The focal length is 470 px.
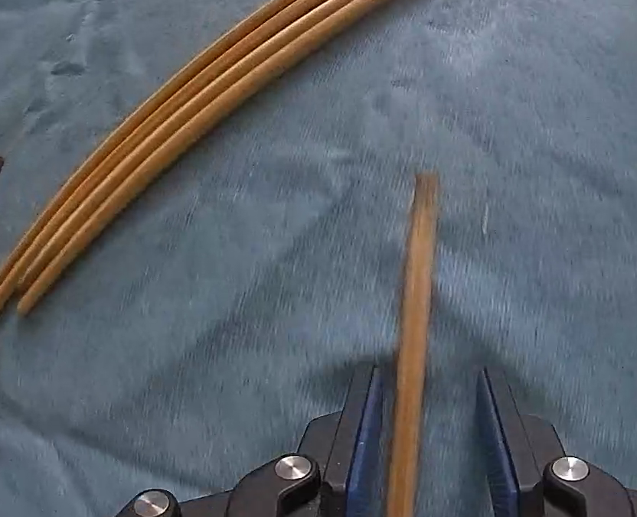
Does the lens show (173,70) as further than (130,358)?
Yes

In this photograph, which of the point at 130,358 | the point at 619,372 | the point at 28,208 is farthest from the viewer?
the point at 28,208

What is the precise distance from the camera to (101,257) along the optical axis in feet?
0.516

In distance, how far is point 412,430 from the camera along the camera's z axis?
0.122m

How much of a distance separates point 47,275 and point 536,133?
17.9 cm

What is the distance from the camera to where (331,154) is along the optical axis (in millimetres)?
149

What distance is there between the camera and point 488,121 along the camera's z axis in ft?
0.465

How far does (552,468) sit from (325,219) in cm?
9.6

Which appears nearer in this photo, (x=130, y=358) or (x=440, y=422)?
(x=440, y=422)

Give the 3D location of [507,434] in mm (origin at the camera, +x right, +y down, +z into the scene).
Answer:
(37, 36, 86)

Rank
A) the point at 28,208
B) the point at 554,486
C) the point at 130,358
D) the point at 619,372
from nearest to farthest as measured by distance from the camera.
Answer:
the point at 554,486 → the point at 619,372 → the point at 130,358 → the point at 28,208

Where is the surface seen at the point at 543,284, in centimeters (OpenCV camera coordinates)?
(6.5, 0.8, 12.6)

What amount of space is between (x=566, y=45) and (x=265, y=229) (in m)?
0.127

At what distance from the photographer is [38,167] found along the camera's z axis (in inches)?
6.93

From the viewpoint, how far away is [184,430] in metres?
0.136

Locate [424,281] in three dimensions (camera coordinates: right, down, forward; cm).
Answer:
(3.0, 0.7, 13.3)

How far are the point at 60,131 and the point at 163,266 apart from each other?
0.291 feet

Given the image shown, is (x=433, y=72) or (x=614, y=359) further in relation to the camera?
(x=433, y=72)

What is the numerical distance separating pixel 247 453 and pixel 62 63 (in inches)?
7.58

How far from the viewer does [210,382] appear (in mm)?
138

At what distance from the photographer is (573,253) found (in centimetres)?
12.6

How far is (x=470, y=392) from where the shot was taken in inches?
4.83

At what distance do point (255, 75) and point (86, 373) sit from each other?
0.119 m
